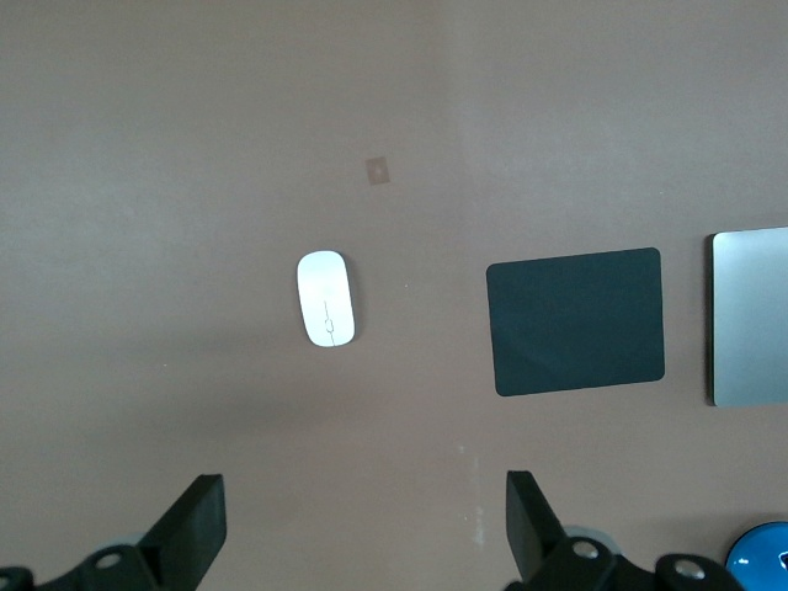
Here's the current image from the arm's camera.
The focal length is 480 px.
how much distance between gripper fingers and the white oval mouse
Answer in centimeters. A rough figure will do. Digits only.
=> 41
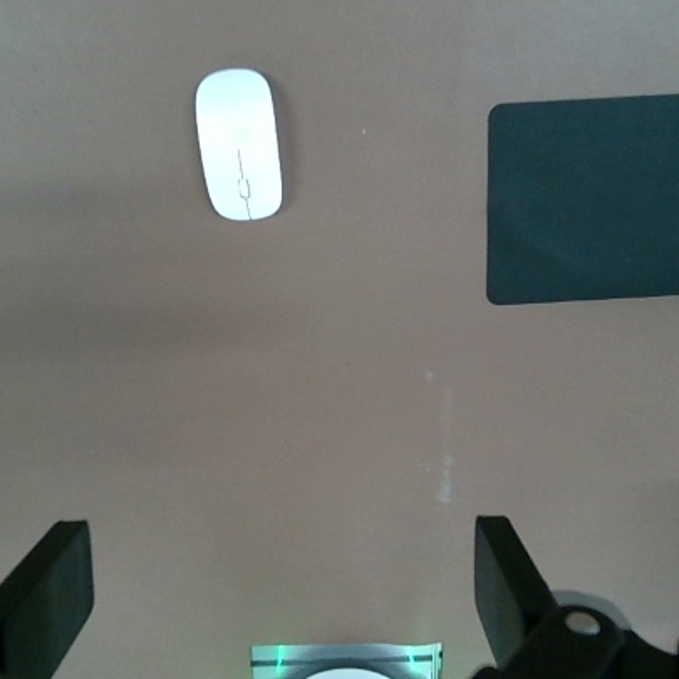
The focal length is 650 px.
how much distance between gripper fingers and the white oval mouse located at (233, 99)
Answer in centimeters. A rough figure will do. Digits only.
=> 38
